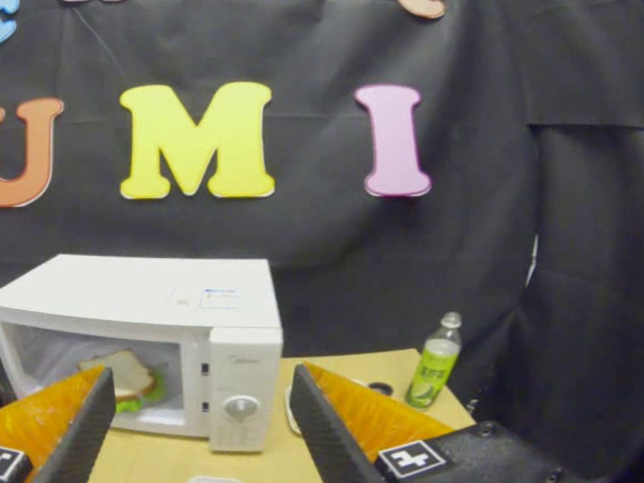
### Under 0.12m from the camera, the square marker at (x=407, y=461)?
Yes.

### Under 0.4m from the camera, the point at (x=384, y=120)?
No.

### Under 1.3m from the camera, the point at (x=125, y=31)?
Yes.

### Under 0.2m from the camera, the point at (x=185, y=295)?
No.

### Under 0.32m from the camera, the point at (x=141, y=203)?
No.

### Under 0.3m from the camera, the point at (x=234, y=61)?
No.

